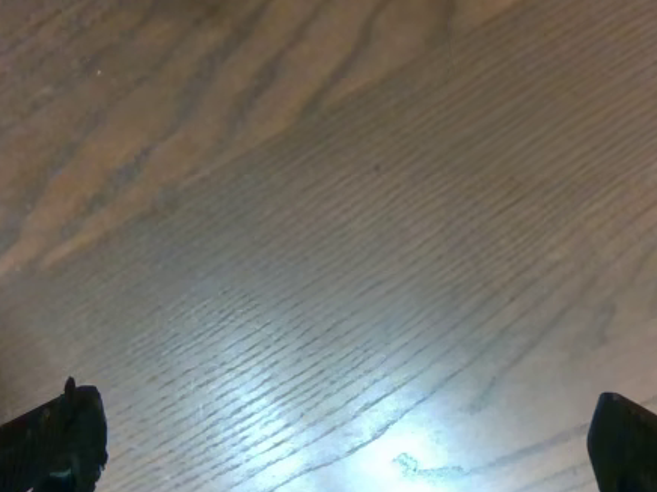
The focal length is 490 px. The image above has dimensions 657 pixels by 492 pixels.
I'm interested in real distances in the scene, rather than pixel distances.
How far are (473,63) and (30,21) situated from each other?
0.19 m

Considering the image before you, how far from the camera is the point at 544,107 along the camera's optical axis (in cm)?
22.6

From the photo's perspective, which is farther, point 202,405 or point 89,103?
point 202,405

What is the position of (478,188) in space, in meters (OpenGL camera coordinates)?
(0.072, 0.027, -0.232)

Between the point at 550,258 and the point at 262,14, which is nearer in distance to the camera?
the point at 262,14

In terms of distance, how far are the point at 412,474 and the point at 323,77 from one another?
0.690ft

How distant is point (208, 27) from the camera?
0.706 feet

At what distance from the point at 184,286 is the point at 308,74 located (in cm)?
11.5

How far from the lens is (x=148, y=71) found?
218mm

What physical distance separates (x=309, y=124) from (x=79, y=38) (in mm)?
105

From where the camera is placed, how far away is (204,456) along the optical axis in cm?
25.6

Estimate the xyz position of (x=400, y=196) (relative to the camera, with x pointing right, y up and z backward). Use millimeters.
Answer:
(34, 24, -232)

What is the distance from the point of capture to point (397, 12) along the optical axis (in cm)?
21.6

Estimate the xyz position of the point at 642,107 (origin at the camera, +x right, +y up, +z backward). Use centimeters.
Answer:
(15.0, 6.6, -22.7)

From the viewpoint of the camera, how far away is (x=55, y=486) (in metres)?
0.08

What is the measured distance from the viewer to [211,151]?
0.740 feet

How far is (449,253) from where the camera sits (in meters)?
0.24

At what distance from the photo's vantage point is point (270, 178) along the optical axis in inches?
9.00

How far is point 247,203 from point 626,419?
180mm

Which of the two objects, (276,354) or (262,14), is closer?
(262,14)

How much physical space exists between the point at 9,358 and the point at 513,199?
0.26 m
